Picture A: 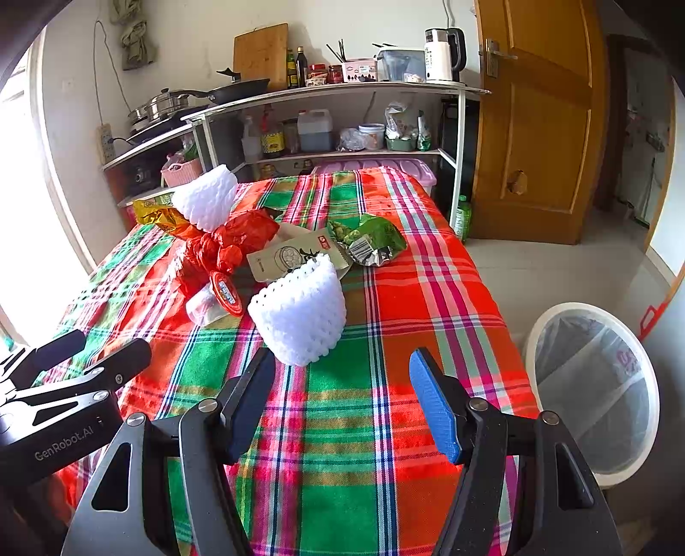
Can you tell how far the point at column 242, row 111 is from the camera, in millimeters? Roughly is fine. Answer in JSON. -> {"answer_mm": 1066}
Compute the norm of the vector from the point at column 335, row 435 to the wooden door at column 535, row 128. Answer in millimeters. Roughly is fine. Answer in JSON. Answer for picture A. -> {"answer_mm": 1338}
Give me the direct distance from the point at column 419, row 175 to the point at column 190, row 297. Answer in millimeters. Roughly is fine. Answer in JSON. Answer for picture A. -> {"answer_mm": 1028}
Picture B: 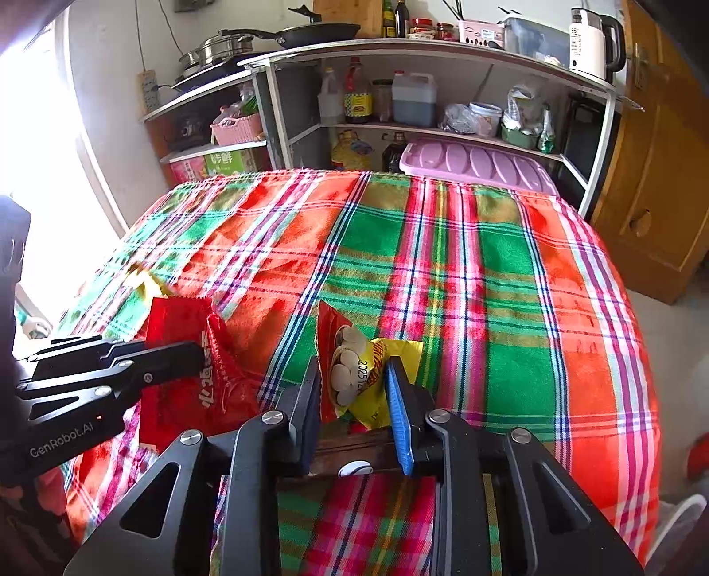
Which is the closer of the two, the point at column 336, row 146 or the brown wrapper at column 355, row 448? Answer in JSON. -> {"answer": "brown wrapper at column 355, row 448"}
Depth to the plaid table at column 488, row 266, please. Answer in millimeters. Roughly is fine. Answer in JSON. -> {"answer_mm": 181}
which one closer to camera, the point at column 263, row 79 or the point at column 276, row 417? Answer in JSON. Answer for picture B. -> {"answer": "point at column 276, row 417"}
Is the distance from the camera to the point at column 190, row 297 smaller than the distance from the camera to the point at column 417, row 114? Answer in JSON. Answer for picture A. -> {"answer": true}
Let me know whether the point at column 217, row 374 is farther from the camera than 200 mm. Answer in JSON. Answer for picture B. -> {"answer": false}
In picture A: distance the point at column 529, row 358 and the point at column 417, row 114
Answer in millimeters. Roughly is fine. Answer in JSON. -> {"answer_mm": 1192}
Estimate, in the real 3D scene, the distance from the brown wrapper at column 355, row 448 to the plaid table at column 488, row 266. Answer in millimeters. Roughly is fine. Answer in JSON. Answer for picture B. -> {"answer_mm": 152}
